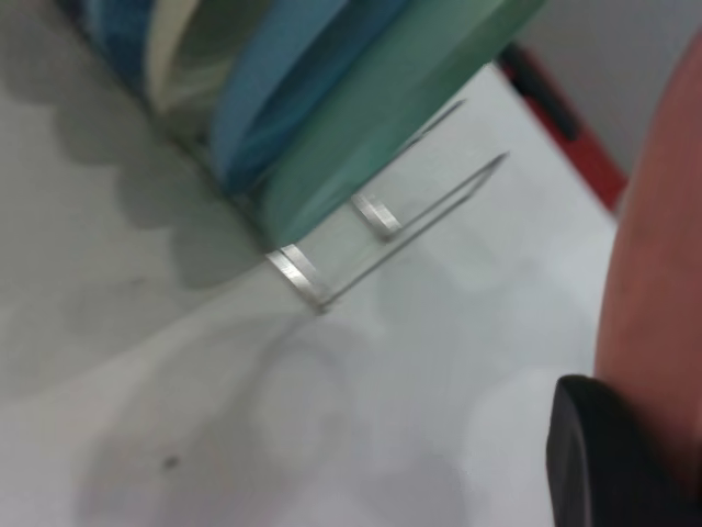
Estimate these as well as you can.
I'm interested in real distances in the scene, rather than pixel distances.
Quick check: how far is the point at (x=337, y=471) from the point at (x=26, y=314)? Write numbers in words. Sixteen centimetres.
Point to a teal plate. (x=373, y=121)
